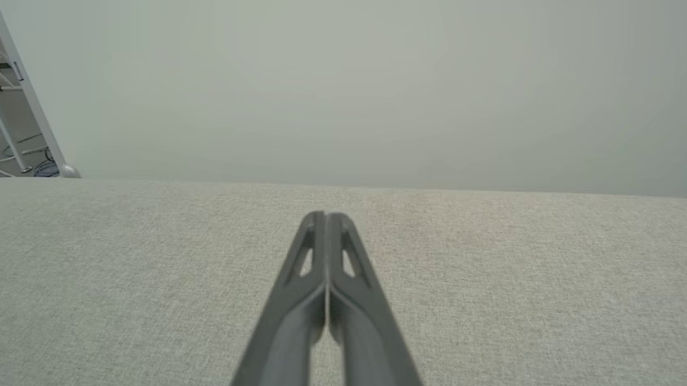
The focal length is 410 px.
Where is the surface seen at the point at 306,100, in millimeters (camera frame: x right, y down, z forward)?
(-57, -144, 627)

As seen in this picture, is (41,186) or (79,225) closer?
(79,225)

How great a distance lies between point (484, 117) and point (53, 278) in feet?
1.820

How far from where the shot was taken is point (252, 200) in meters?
0.419

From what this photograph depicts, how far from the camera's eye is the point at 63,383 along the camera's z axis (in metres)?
0.234

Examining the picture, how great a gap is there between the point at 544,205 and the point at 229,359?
0.322 metres

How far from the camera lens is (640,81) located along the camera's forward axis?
0.538 metres

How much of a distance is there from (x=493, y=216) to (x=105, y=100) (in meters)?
0.670

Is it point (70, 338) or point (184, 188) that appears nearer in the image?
point (70, 338)

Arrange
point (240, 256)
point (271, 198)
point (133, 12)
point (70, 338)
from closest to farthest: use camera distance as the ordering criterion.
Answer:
point (70, 338) → point (240, 256) → point (271, 198) → point (133, 12)

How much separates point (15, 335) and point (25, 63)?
0.634m

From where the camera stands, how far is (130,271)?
0.319 meters

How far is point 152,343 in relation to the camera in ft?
0.847

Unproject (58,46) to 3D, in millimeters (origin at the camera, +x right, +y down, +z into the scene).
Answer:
(-491, -253, 646)

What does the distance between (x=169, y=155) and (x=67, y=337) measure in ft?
1.695

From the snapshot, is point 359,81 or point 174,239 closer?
point 174,239

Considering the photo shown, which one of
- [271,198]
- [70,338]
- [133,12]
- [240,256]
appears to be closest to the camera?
[70,338]

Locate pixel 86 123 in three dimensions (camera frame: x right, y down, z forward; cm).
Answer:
(-48.8, -13.3, 72.4)

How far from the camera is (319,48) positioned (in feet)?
1.900

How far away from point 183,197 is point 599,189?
0.591 meters

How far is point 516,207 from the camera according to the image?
40.2 centimetres

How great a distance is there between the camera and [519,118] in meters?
0.589

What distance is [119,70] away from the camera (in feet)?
2.135
